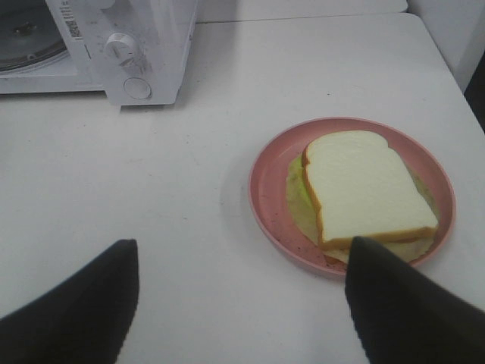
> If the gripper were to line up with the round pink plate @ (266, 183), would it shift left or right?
Right for the round pink plate @ (266, 183).
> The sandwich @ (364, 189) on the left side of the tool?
No.
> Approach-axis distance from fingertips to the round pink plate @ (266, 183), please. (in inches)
Around 12.0 inches to go.
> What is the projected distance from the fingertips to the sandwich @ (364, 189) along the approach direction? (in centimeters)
Approx. 23.8 centimeters.
